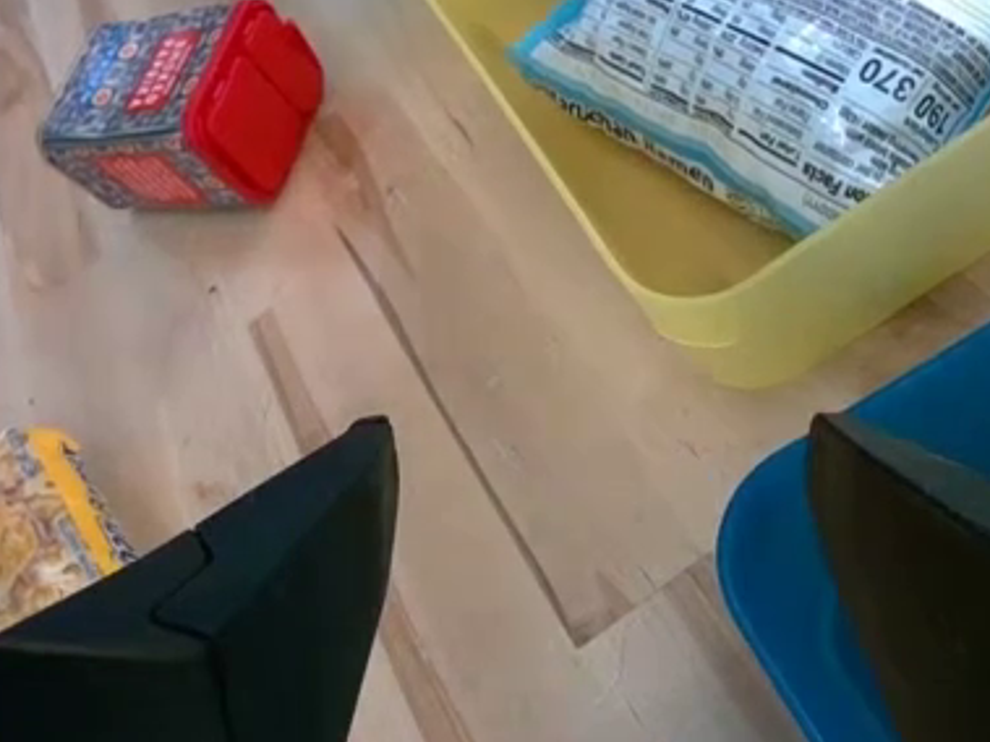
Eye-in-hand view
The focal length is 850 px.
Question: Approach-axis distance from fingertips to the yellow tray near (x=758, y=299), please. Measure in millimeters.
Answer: Approx. 57 millimeters

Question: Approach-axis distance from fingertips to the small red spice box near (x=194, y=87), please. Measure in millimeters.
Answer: Approx. 199 millimeters

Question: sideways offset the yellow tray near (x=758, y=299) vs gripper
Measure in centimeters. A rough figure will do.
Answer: 3 centimeters right

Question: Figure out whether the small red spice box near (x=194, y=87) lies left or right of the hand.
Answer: Left

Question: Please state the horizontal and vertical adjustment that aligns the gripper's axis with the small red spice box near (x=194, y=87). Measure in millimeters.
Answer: 127 millimeters left; 28 millimeters up

